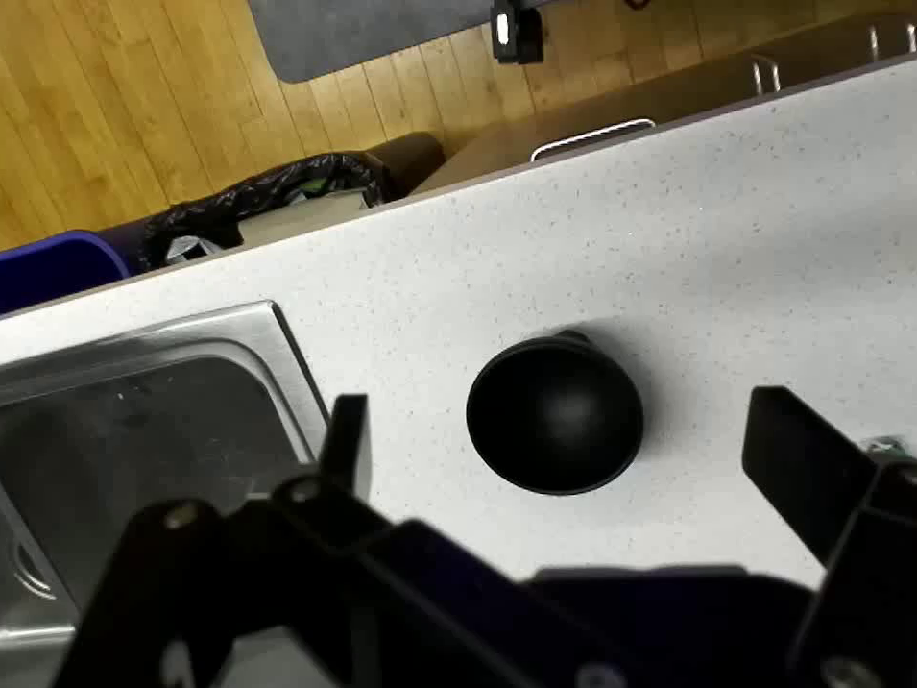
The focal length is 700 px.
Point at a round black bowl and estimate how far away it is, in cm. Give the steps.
Pixel: (554, 419)
Edges: (495, 356), (615, 476)
Size in pixels = sqrt((615 - 495)^2 + (476 - 356)^2) = 170 px
Real size ≈ 12.1 cm
Depth = focal length * real size / size in pixels = 700 * 12.1 / 170 = 49.8 cm
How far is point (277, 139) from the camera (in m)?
1.475
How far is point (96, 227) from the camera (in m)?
1.684
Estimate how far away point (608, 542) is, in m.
0.591
